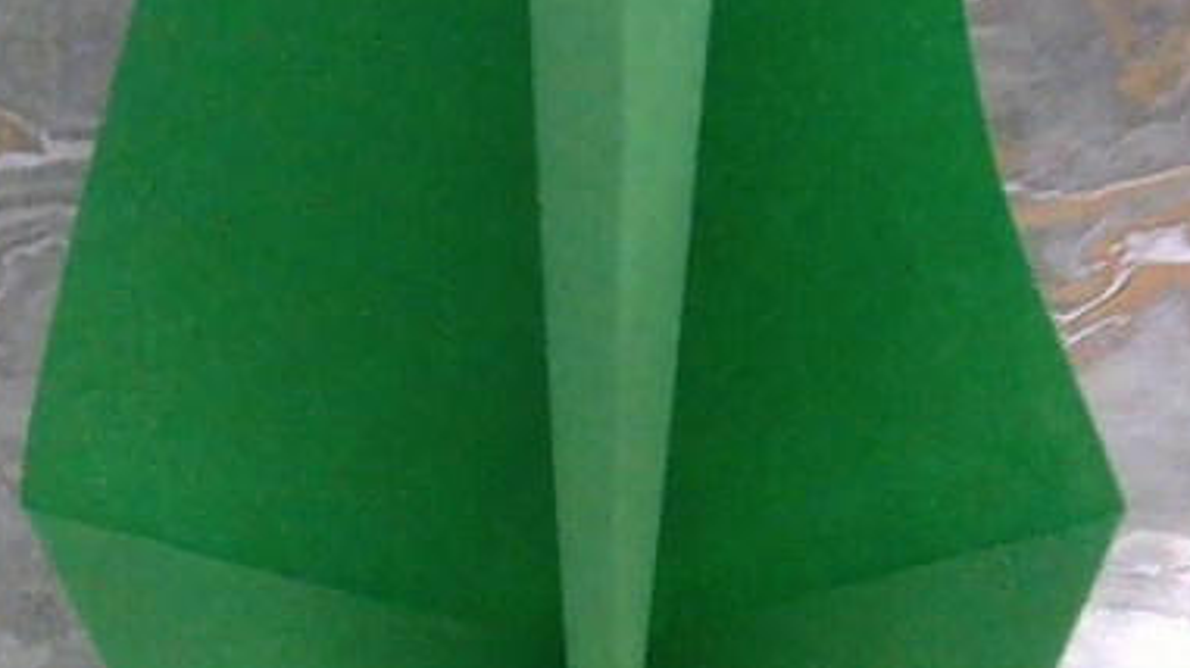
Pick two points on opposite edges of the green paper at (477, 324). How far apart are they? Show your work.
Real span ≈ 7.2 cm
Opposite edges: (54, 324), (1047, 324)
Span in the image = 1047 − 54 = 993 px
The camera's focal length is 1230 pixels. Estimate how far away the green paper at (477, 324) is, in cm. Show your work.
Distance = focal length × real span / span in the image = 1230 × 7.2 / 993 = 8.9 cm
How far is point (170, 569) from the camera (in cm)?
8.8
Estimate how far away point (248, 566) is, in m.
0.087
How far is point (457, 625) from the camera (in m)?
0.086
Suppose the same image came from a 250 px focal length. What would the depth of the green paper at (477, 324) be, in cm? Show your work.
Distance = focal length × real span / span in the image = 250 × 7.2 / 993 = 1.8 cm
